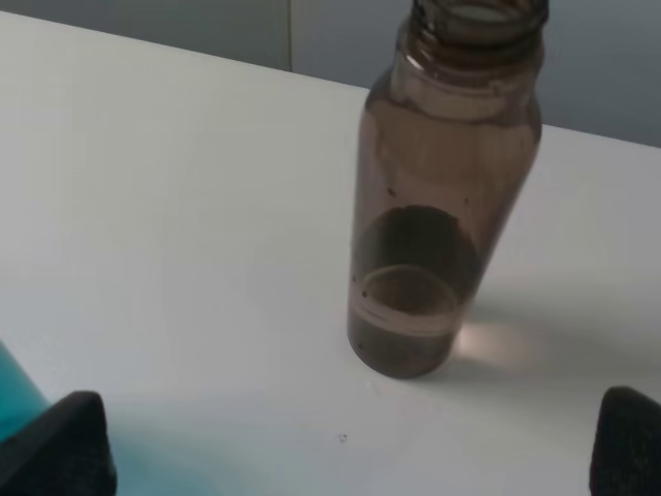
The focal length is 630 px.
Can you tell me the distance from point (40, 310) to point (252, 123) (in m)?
0.199

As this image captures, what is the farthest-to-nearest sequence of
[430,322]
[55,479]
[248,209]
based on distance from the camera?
[248,209]
[430,322]
[55,479]

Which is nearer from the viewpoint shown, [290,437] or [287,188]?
[290,437]

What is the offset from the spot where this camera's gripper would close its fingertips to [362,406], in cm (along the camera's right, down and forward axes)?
(1.3, 5.5, 22.0)

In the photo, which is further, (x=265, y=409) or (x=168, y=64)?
(x=168, y=64)

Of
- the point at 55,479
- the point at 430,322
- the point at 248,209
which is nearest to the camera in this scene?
the point at 55,479

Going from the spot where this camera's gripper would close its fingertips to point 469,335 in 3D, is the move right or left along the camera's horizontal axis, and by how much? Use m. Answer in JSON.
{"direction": "right", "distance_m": 0.078}

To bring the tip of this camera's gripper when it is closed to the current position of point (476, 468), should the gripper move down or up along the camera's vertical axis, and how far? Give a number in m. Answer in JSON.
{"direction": "down", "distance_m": 0.082}

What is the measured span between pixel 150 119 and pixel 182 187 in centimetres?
7.4

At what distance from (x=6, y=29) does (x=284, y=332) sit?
367 mm

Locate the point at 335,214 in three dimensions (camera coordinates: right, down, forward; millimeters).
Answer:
(1, -24, 424)

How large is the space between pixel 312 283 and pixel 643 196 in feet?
0.799

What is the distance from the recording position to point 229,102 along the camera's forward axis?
485mm

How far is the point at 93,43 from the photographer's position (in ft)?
1.701

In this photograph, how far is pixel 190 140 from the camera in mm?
459

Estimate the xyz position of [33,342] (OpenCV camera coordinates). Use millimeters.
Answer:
(-168, 52, 357)

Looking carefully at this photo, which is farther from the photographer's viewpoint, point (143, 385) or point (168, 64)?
point (168, 64)

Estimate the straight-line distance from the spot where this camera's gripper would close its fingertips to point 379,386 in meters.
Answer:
0.234

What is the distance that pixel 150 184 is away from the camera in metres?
0.433

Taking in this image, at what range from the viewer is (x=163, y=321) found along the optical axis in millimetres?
368

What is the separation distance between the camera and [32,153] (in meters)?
0.444

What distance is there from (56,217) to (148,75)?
14.8 centimetres

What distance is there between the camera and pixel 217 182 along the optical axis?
1.433 ft

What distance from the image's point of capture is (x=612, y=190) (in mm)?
446

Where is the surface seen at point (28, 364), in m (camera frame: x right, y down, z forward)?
(-0.167, 0.063, 0.350)

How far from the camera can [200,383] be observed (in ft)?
1.132

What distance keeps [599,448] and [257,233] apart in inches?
12.38
